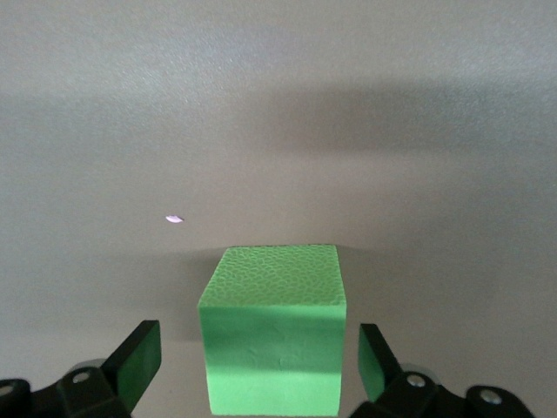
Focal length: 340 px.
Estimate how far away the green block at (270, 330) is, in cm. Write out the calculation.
Physical size ≈ 5.6 cm
Endpoints: (202, 330), (344, 330)
Size in the image = 344 − 202 = 142 px
Distance = focal length × physical size / size in the image = 340 × 5.6 / 142 = 13.4 cm
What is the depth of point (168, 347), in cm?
21.3
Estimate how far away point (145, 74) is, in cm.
16.2
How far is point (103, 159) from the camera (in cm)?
17.6
